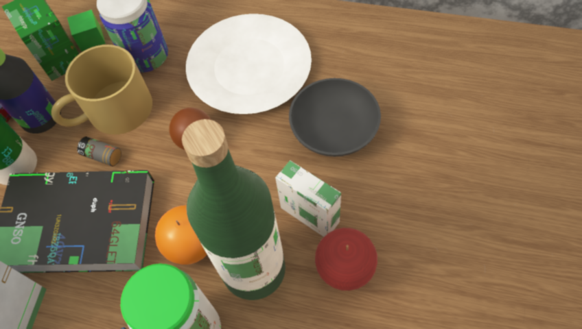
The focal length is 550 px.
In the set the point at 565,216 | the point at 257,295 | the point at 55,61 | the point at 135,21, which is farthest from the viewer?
the point at 55,61

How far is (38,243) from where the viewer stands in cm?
64.8

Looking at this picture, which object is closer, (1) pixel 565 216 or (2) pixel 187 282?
(2) pixel 187 282

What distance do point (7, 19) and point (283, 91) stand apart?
46.8 cm

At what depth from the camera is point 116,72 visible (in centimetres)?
77.1

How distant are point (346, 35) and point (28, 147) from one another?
18.46 inches

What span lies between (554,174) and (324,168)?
0.29 metres

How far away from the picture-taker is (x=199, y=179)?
1.383 feet

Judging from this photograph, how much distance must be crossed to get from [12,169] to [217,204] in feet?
1.29

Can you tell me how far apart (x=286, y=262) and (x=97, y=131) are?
324mm

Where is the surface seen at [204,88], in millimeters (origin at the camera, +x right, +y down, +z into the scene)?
(-120, -106, 764)

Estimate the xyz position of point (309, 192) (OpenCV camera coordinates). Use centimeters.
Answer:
(2.0, 3.1, 59.8)

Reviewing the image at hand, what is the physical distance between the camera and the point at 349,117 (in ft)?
2.42

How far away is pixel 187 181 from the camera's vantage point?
71.0cm

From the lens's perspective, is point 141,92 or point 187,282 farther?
point 141,92

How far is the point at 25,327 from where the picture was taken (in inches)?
24.29

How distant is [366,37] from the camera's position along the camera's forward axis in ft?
2.65

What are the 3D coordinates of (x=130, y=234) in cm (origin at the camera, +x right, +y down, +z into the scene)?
(-18.9, 8.2, 64.7)

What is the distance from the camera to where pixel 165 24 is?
0.84 metres

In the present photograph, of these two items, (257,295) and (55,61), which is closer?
(257,295)

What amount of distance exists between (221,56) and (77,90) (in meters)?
0.20

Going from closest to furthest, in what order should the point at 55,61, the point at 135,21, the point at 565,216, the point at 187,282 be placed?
the point at 187,282
the point at 565,216
the point at 135,21
the point at 55,61

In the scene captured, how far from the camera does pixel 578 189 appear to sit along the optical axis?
26.54 inches
